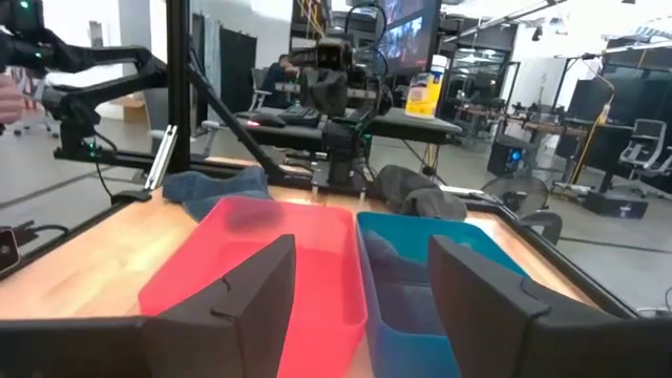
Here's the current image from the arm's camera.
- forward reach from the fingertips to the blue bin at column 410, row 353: 4.4 in.
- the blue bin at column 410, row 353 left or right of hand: Right.
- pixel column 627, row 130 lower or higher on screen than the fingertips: Higher.
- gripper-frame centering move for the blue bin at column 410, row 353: Right by 2.0 in, then down by 6.3 in.
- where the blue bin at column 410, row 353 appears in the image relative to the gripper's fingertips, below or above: Below.
